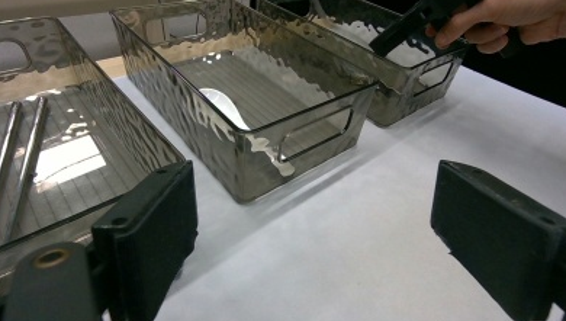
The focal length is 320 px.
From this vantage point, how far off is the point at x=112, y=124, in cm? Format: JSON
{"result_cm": 29.2}

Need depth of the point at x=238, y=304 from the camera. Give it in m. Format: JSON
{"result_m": 0.201}

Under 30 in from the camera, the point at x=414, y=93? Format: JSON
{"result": true}

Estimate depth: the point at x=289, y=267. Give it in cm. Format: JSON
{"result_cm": 22.3}

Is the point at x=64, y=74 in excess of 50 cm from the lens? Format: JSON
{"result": false}

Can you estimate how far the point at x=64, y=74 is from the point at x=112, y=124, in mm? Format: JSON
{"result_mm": 108}

